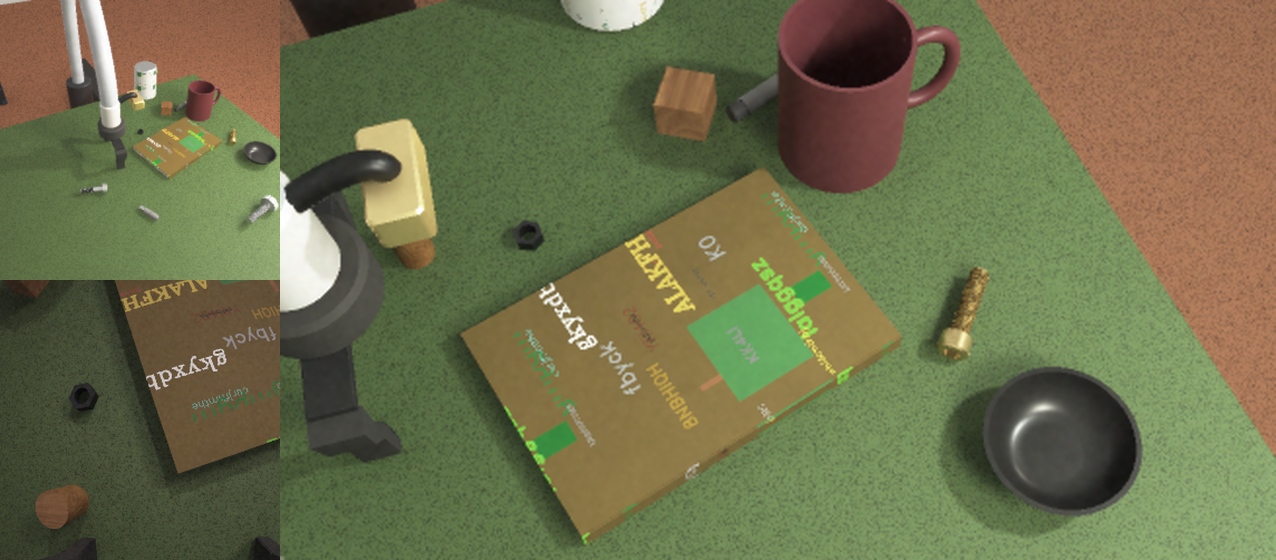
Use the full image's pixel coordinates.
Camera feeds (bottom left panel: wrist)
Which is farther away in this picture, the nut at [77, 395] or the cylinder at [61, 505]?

nut

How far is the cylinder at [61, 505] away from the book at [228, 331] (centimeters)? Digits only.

14.1

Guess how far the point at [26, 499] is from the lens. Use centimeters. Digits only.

16.3

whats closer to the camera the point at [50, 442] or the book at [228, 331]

book at [228, 331]

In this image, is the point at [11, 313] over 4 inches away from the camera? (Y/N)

Y.

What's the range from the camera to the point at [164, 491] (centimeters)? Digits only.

14.7

